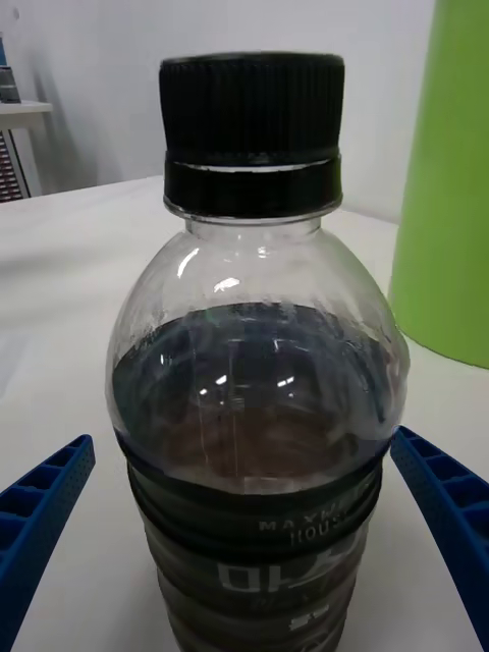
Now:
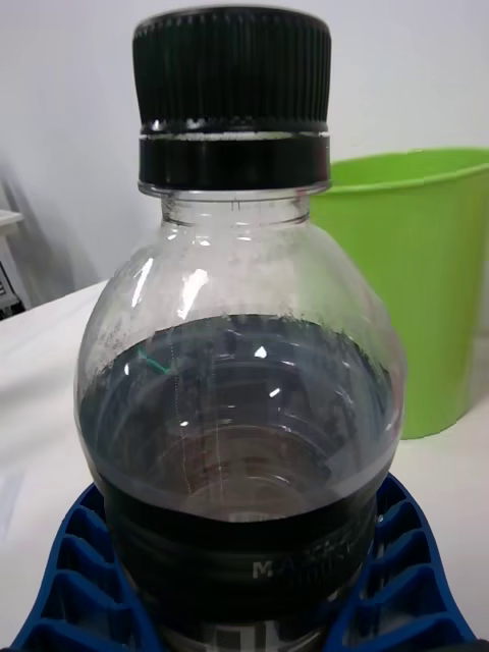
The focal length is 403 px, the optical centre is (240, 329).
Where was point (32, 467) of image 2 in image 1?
[35, 336]
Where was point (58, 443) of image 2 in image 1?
[69, 318]
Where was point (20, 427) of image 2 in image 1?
[26, 297]
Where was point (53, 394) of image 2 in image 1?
[66, 272]
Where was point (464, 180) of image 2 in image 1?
out of view
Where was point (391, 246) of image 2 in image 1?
out of view
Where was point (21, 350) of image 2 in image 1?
[33, 229]
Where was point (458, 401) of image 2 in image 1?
out of view
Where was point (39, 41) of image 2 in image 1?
out of view
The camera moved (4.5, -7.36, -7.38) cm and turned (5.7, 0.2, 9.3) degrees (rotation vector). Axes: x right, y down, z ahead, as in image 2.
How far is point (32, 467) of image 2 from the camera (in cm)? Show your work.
Match in image 1: (35, 336)
Lens distortion: small
Without the rotation = (35, 336) rotated by (-5.7, -0.2, -9.3) degrees = (38, 410)
Disparity in y = 410 - 467 = -57 px
Pixels from centre = 410 - 329 = 81 px
Depth = (focal length · move down - pixels from centre · move ahead) / disparity = (403 · (-7.36) - 81 · (-7.38)) / (-57) = (-2966.08 - (-597.78)) / (-57) = -2368.3 / (-57) = 41.5 cm
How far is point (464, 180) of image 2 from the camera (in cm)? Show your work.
Match in image 1: out of view, so can't triangulate
Depth ≈ 24.1 cm
